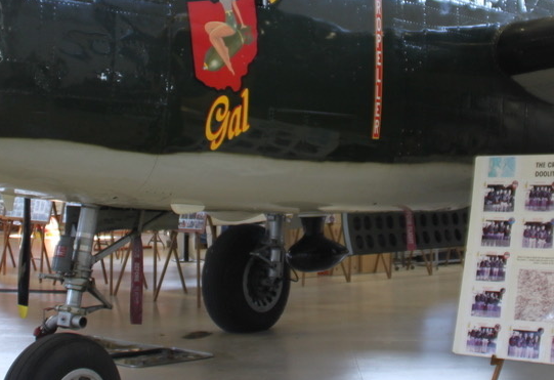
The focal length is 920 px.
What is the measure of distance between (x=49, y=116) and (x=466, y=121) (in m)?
3.00

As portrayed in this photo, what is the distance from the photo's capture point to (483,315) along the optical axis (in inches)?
199

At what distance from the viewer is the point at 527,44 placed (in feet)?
20.2

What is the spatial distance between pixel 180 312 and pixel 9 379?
613 cm

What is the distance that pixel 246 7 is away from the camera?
480 cm

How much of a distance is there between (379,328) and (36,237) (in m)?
10.6

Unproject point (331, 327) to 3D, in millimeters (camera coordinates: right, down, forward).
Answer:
(547, 1368, 9480)

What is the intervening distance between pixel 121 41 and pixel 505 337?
2.50 m

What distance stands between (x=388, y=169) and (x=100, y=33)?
2.18m

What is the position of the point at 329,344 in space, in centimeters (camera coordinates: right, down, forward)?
(47, 137, 842)

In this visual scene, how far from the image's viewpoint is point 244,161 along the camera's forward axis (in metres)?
4.93

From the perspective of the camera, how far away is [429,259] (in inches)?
624

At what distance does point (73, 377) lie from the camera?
4.54 metres

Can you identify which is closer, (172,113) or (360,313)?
(172,113)

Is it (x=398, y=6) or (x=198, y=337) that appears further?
(x=198, y=337)

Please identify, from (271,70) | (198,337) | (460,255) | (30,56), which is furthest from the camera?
(460,255)

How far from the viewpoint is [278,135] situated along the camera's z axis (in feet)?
16.4

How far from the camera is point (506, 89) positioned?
6453 mm

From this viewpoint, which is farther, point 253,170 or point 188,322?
point 188,322

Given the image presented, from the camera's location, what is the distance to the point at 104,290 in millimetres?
12699

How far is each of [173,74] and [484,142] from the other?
268 centimetres

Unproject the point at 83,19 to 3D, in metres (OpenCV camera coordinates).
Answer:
(-0.90, -0.79, 4.22)

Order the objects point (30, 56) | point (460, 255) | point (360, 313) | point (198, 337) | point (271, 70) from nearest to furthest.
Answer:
point (30, 56), point (271, 70), point (198, 337), point (360, 313), point (460, 255)
